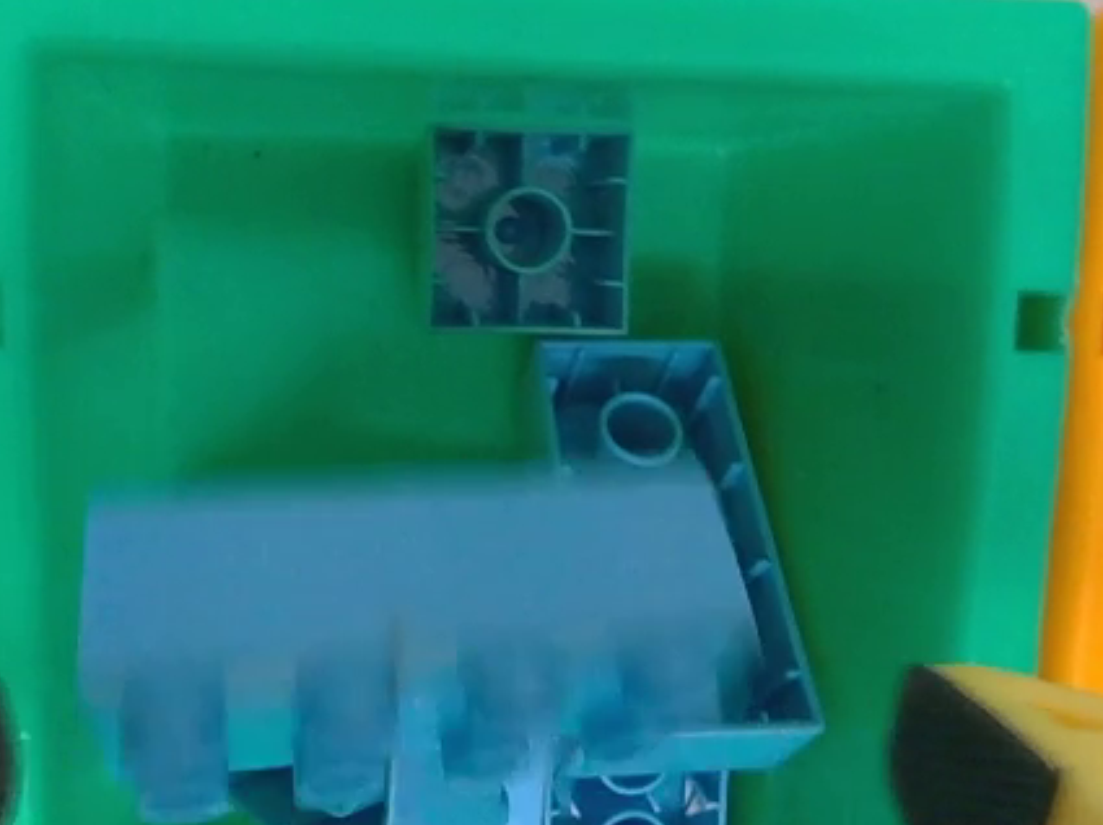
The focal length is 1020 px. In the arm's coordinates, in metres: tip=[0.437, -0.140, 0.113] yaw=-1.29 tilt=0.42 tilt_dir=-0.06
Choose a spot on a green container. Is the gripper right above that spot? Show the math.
Green container: pixel (177, 141)
Going straight down, the gripper lands at: (437, 686)
Error right in the picture: about -0.031 m
Error up in the picture: about 0.064 m
Picture right, in the arm's axes = (cos(yaw), sin(yaw)) = (cos(-1.29), sin(-1.29)) = (0.277, -0.961)
Picture up, in the arm's axes = (-sin(yaw), cos(yaw)) = (0.961, 0.277)
Move = error right * picture right + error up * picture up = -0.031 * (0.277, -0.961) + 0.064 * (0.961, 0.277) = (0.053, 0.048) m
Target = tip + move = (0.437, -0.140) + (0.053, 0.048) = (0.490, -0.092) m
Distance to move = sqrt(0.053^2 + 0.048^2) = 0.072 m
Lined up (within 0.02 m)? 0.072 >= 0.02, so no
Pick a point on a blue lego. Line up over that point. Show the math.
Blue lego: pixel (528, 154)
Going straight down, the gripper lands at: (437, 686)
Error right in the picture: about 0.023 m
Error up in the picture: about 0.060 m
Picture right, in the arm's axes = (cos(yaw), sin(yaw)) = (cos(-1.29), sin(-1.29)) = (0.277, -0.961)
Picture up, in the arm's axes = (-sin(yaw), cos(yaw)) = (0.961, 0.277)
Move = error right * picture right + error up * picture up = 0.023 * (0.277, -0.961) + 0.060 * (0.961, 0.277) = (0.064, -0.005) m
Target = tip + move = (0.437, -0.140) + (0.064, -0.005) = (0.501, -0.145) m
Distance to move = sqrt(0.064^2 + (-0.005)^2) = 0.064 m
Already lined up (within 0.02 m)? 0.064 >= 0.02, so no
